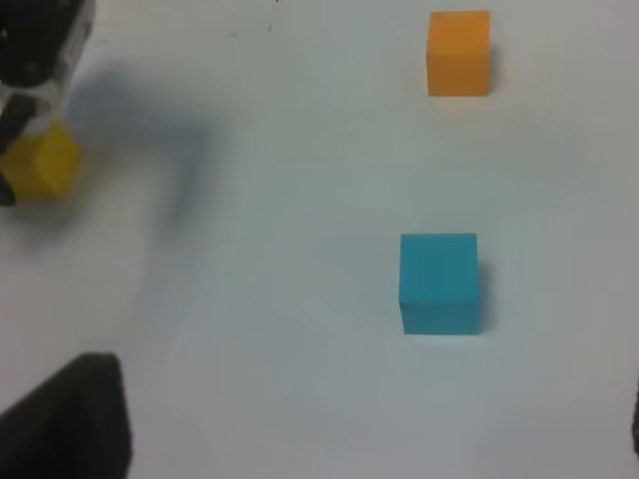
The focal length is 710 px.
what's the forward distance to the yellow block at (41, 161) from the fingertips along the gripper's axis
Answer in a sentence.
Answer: Depth-wise, along the approach, the yellow block at (41, 161) lies in front of the fingers by 0.325m.
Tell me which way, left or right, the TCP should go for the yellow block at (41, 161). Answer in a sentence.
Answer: Compared with the jaws, the yellow block at (41, 161) is off to the left.
